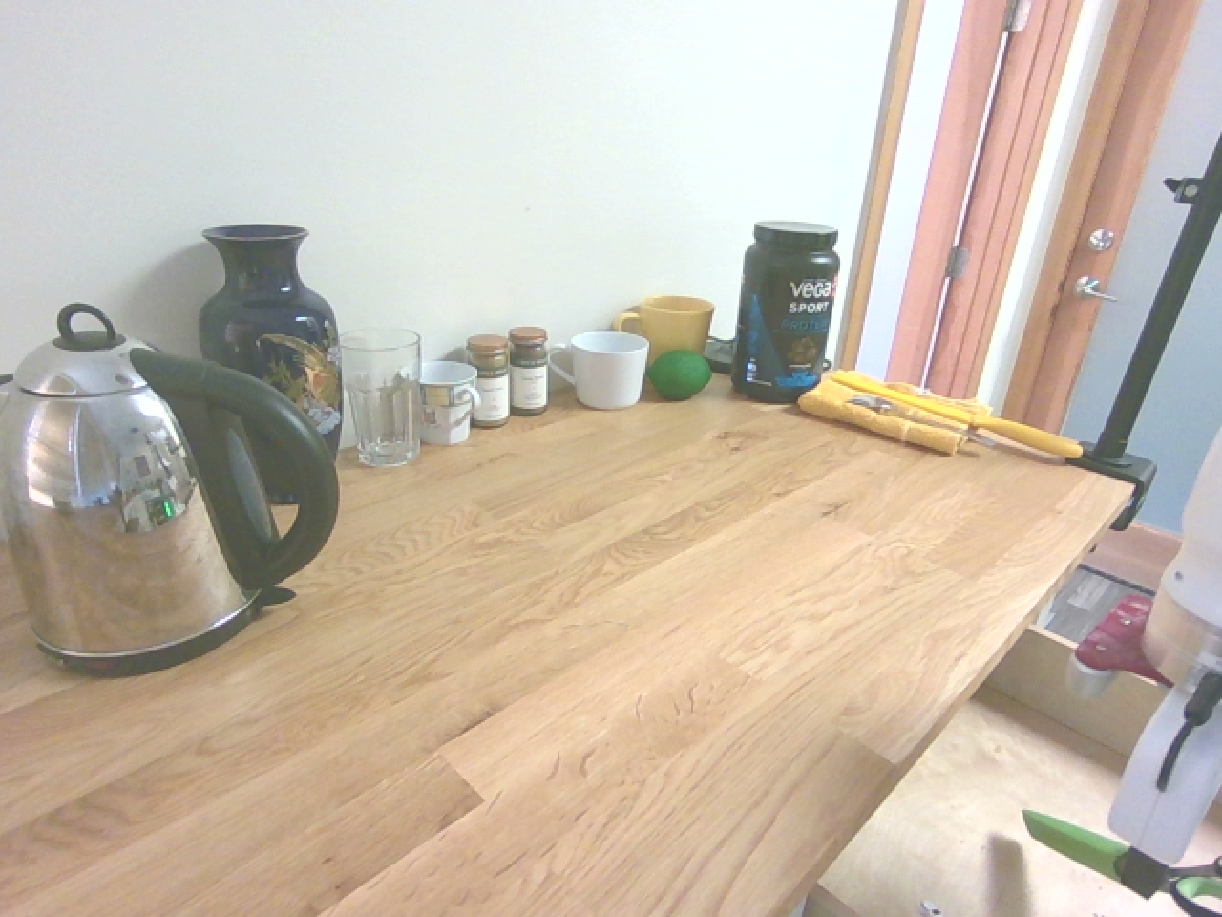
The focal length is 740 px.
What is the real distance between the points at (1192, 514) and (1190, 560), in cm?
2.7
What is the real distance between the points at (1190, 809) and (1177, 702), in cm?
6.1
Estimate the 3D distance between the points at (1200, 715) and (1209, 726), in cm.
2.7
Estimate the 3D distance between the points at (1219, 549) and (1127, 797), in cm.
14.6
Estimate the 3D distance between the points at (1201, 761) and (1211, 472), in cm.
15.4
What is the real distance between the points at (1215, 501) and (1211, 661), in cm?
9.1
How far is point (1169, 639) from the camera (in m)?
0.432
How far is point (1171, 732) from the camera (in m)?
0.402
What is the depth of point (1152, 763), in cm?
39.9
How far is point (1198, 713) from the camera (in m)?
0.390
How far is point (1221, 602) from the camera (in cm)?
40.4
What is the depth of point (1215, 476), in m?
0.402
